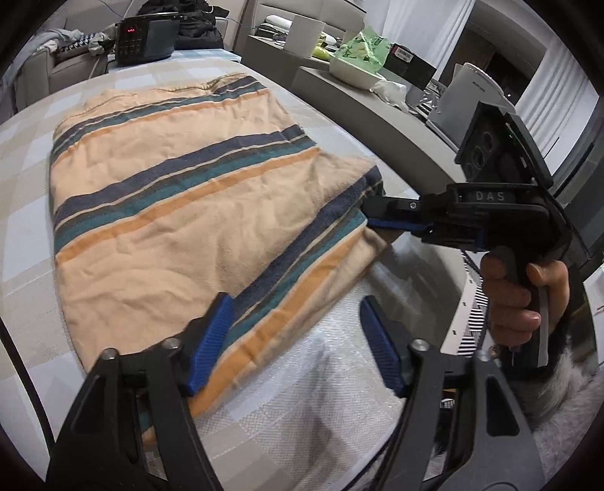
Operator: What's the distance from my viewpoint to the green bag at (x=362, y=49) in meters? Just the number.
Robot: 0.35
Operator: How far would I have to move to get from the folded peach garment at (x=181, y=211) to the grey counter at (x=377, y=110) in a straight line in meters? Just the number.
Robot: 0.37
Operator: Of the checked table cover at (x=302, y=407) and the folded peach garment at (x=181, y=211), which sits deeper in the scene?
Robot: folded peach garment
